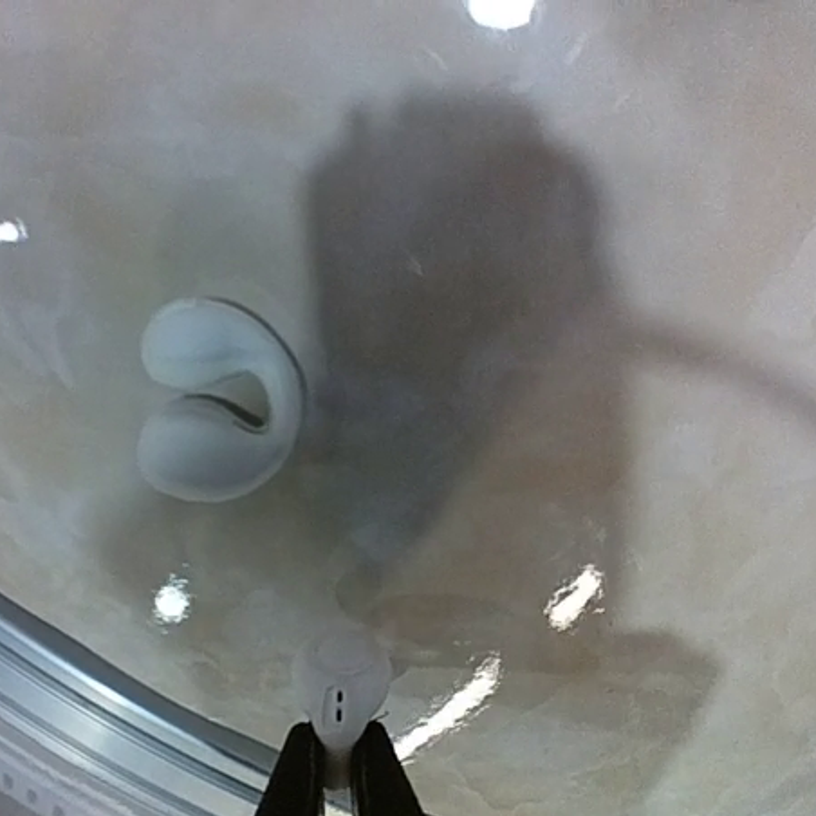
### Which of the hook-shaped white earbud @ (212,432) or the tiny white earbud @ (342,685) would a wiper moving upward from the image's bottom border reach sooner?
the tiny white earbud

### Should I tell a person facing the camera to turn to their right from the hook-shaped white earbud @ (212,432) to find the tiny white earbud @ (342,685)?
no

### If I'm looking into the lens and want the hook-shaped white earbud @ (212,432) moved next to the tiny white earbud @ (342,685), do I move it to my left or right?
left

